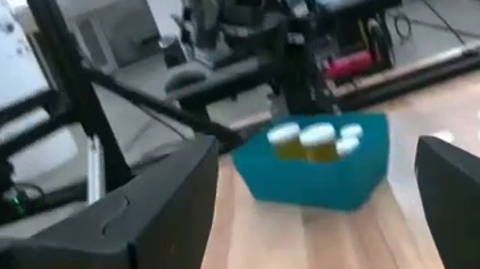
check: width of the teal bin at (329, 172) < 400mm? yes
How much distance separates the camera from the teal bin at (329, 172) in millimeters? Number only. 469
